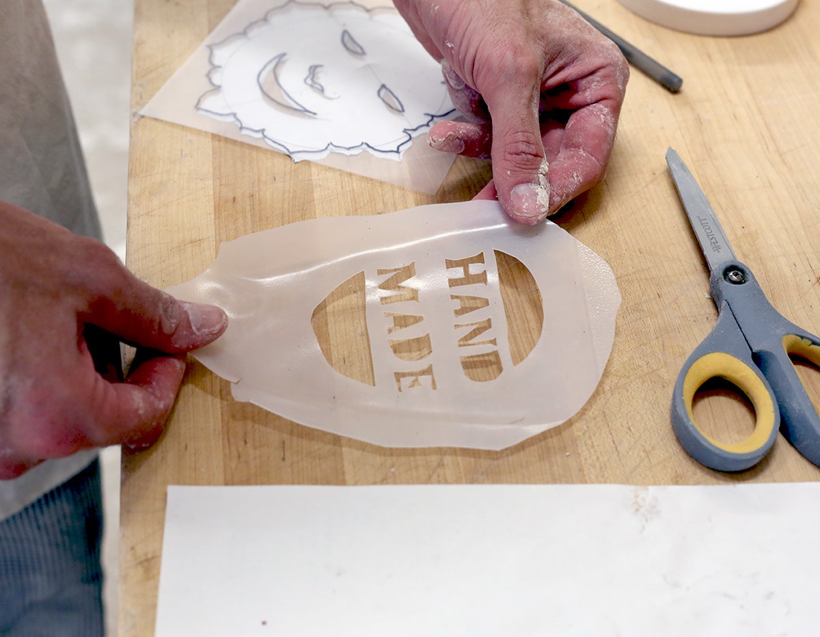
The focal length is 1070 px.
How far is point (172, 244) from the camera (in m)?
0.499
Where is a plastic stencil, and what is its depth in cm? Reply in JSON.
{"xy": [414, 325], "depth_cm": 48.0}
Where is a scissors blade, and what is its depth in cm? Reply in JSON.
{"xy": [700, 214], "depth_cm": 50.5}
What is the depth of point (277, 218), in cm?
51.0
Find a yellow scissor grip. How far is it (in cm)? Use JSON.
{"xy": [741, 382], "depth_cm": 45.4}
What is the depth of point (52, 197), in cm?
55.8
